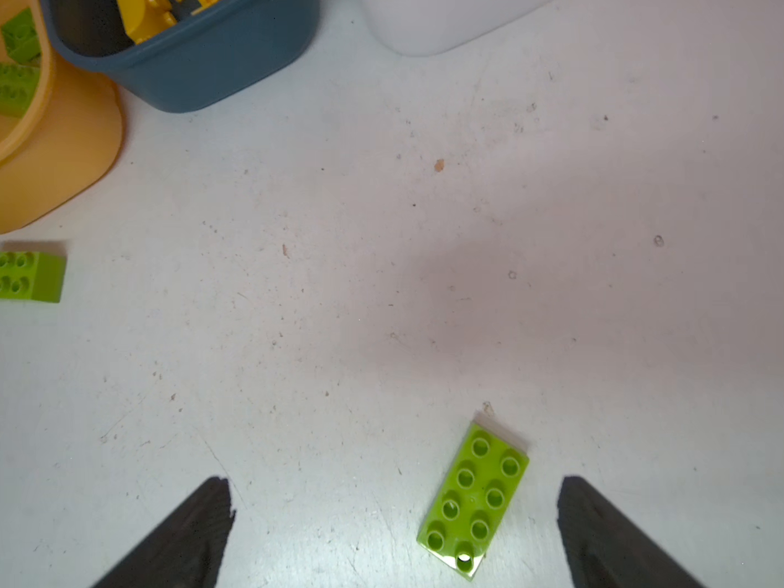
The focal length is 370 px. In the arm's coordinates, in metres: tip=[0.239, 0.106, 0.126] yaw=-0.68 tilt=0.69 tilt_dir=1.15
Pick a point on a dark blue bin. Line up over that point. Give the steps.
Dark blue bin: at (224, 47)
Going straight down, the gripper lands at: (429, 425)
Error right in the picture ≈ -0.111 m
Error up in the picture ≈ 0.205 m
Picture right, in the arm's axes = (cos(yaw), sin(yaw)) = (cos(-0.68), sin(-0.68)) = (0.778, -0.629)
Picture up, in the arm's axes = (-sin(yaw), cos(yaw)) = (0.629, 0.778)
Move = error right × picture right + error up × picture up = -0.111 × (0.778, -0.629) + 0.205 × (0.629, 0.778) = (0.043, 0.229) m
New position = tip + move = (0.239, 0.106) + (0.043, 0.229) = (0.282, 0.335) m
Distance to move = √(0.043² + 0.229²) = 0.233 m
Lined up before the move (within 0.02 m)? 0.233 ≥ 0.02, so no
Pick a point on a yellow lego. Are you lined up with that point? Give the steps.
Yellow lego: at (147, 15)
Going straight down, the gripper lands at: (429, 425)
Error right in the picture ≈ -0.180 m
Error up in the picture ≈ 0.249 m
Picture right, in the arm's axes = (cos(yaw), sin(yaw)) = (cos(-0.68), sin(-0.68)) = (0.778, -0.629)
Picture up, in the arm's axes = (-sin(yaw), cos(yaw)) = (0.629, 0.778)
Move = error right × picture right + error up × picture up = -0.180 × (0.778, -0.629) + 0.249 × (0.629, 0.778) = (0.017, 0.307) m
New position = tip + move = (0.239, 0.106) + (0.017, 0.307) = (0.256, 0.413) m
Distance to move = √(0.017² + 0.307²) = 0.307 m
Lined up (within 0.02 m)? 0.307 ≥ 0.02, so no
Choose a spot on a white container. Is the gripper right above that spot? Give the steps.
White container: at (431, 8)
Going straight down, the gripper lands at: (429, 425)
Error right in the picture ≈ 0.012 m
Error up in the picture ≈ 0.203 m
Picture right, in the arm's axes = (cos(yaw), sin(yaw)) = (cos(-0.68), sin(-0.68)) = (0.778, -0.629)
Picture up, in the arm's axes = (-sin(yaw), cos(yaw)) = (0.629, 0.778)
Move = error right × picture right + error up × picture up = 0.012 × (0.778, -0.629) + 0.203 × (0.629, 0.778) = (0.137, 0.150) m
New position = tip + move = (0.239, 0.106) + (0.137, 0.150) = (0.376, 0.256) m
Distance to move = √(0.137² + 0.150²) = 0.203 m
Lined up (within 0.02 m)? 0.203 ≥ 0.02, so no
